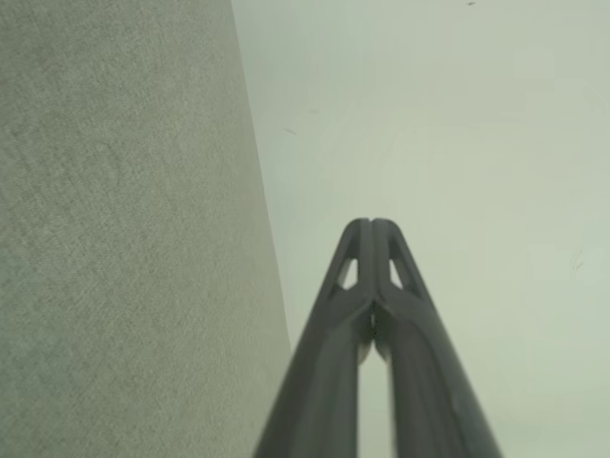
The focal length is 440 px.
(1) Estimate the distance between the camera and the point at (218,205). Reply in plain English.
Solution: 346 millimetres or so.
(2) Estimate the distance between the camera and the point at (121,223). Reply in plain English.
Solution: 223 millimetres or so.
(3) Estimate the distance between the camera and the point at (359,79). Reply in plain English.
Solution: 524 millimetres or so.
(4) Estimate the distance between the camera and the point at (193,263). Reply in plain English.
Solution: 305 millimetres or so.
(5) Estimate the distance between the camera and the point at (32,304). Reply in plain English.
Solution: 174 millimetres or so.
(6) Estimate the distance between the camera and the point at (52,291). Reply in plain English.
Solution: 183 millimetres or so.
(7) how far away is the point at (212,143) from the camera in this shot
Reply in plain English.
Solution: It's 333 millimetres away.
